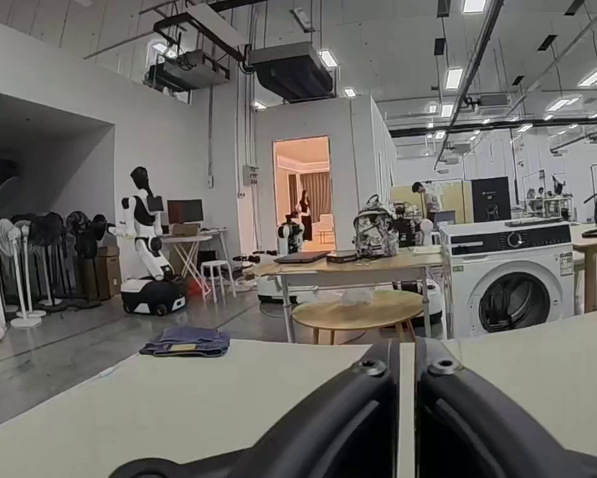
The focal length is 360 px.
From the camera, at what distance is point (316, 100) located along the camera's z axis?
6646 mm

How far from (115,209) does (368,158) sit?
173.21 inches

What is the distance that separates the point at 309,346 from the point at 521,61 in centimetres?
947.9

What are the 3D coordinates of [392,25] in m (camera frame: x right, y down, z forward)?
(1.926, -4.812, 6.929)

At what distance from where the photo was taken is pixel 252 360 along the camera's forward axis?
1086 mm

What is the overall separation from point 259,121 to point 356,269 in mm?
5957

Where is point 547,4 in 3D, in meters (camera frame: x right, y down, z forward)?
(5.195, -5.121, 5.300)

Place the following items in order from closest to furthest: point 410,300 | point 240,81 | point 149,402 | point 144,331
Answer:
point 149,402 < point 410,300 < point 144,331 < point 240,81

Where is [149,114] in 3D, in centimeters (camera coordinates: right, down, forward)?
(-254.1, -189.9, 548.7)

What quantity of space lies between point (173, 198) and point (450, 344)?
5.64m

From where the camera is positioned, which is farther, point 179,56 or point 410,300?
point 179,56

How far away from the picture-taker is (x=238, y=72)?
6346 mm

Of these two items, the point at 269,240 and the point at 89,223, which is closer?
the point at 89,223

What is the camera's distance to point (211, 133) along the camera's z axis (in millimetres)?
6549

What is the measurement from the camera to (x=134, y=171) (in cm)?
384.4

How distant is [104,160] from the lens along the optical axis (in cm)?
487.1

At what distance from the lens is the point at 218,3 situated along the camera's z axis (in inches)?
160.02

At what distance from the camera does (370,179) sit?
6.48 metres

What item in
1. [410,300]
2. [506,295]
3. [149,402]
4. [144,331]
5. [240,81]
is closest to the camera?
[149,402]

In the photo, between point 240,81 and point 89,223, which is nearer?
point 89,223

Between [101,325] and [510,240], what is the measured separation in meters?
3.80

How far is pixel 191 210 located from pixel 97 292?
205.5 cm

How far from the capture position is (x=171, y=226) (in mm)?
5555
